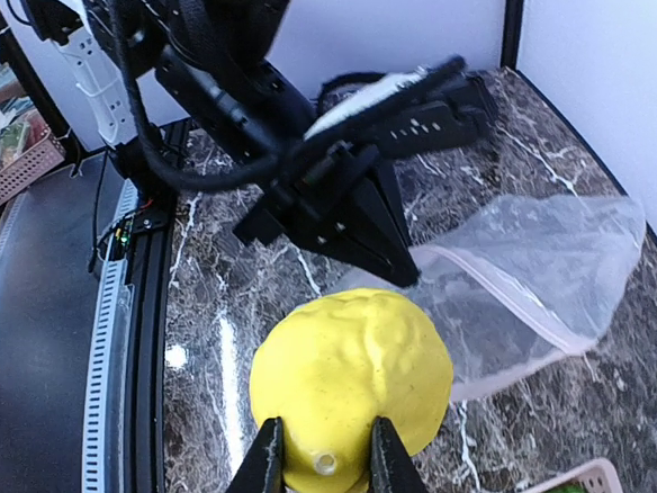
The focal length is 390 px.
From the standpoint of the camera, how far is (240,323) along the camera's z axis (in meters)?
0.464

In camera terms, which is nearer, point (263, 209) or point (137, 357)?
point (263, 209)

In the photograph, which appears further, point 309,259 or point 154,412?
point 309,259

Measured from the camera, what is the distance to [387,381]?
10.2 centimetres

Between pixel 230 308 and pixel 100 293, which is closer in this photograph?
pixel 230 308

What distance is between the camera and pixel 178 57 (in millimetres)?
182

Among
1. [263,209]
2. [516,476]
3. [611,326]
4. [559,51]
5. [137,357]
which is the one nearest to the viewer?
[263,209]

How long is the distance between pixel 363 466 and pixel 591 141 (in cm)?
70.3

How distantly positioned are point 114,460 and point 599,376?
0.579 m

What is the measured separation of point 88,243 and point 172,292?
23.3cm

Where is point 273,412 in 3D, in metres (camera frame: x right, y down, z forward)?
(-0.014, 0.044, 0.094)

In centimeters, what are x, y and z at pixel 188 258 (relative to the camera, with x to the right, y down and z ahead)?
(-20.4, 1.8, 53.7)

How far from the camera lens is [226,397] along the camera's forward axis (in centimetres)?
40.9

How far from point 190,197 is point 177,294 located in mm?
185

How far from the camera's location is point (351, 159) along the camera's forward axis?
7.76 inches

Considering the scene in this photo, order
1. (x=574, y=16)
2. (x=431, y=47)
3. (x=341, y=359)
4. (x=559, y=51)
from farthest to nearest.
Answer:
(x=431, y=47) > (x=559, y=51) > (x=574, y=16) > (x=341, y=359)

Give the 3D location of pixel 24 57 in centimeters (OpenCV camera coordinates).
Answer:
(-61.0, -37.5, 54.0)

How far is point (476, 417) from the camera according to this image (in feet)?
1.168

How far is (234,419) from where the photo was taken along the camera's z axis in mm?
393

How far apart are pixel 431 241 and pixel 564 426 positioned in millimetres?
282

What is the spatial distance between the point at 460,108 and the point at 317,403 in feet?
0.378

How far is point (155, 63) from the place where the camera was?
203mm

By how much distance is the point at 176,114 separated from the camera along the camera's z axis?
76.0 centimetres
